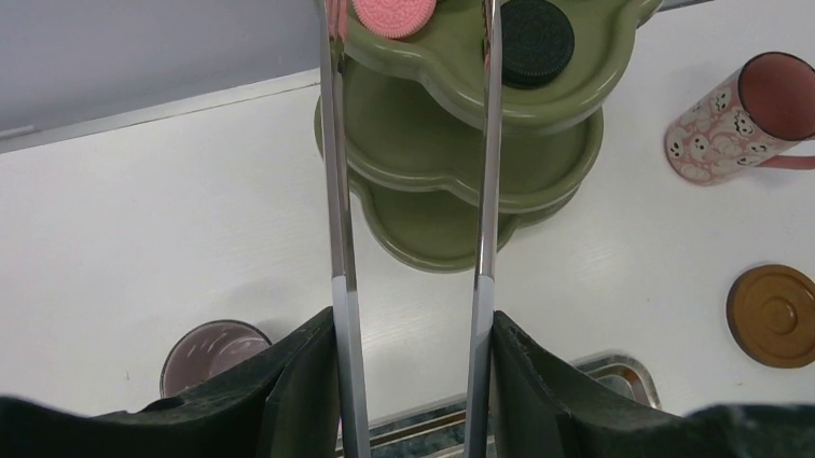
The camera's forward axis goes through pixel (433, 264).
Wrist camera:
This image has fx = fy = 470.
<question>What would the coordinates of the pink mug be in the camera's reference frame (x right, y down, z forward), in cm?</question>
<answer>(26.8, -13.2, 42.8)</answer>
